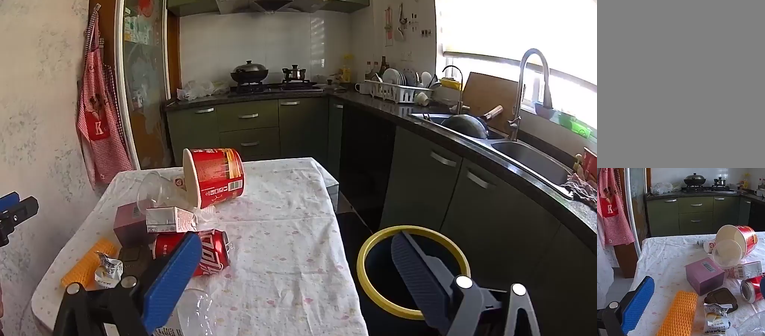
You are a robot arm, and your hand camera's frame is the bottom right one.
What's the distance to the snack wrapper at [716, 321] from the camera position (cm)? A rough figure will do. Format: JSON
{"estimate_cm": 23}
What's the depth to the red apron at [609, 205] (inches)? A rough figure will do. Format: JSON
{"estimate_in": 35}
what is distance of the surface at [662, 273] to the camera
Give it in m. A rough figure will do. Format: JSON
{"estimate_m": 0.42}
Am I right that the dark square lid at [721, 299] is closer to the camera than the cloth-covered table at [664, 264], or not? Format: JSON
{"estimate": true}
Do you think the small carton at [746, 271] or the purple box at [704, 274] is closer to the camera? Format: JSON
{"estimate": "small carton"}
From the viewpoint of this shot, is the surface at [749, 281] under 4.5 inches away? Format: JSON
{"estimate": false}
